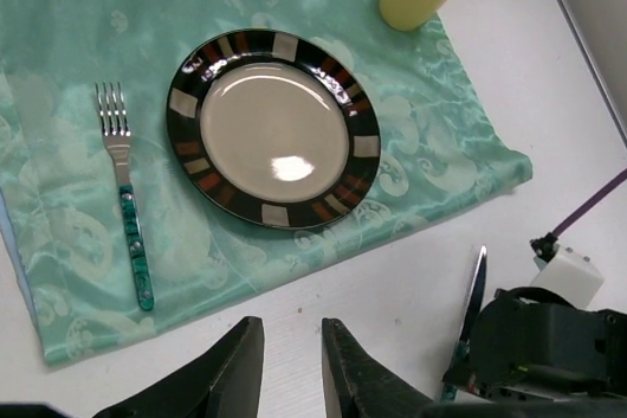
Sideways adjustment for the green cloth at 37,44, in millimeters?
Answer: Around 245 mm to the left.
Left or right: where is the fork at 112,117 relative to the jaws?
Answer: I'm going with left.
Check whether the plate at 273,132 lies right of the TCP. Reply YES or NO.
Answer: NO.
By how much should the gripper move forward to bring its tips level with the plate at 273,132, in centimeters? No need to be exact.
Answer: Something like 34 cm.
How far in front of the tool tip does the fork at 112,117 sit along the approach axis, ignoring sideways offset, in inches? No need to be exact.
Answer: Approximately 12 in.
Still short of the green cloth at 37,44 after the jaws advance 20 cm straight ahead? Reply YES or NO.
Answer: YES.
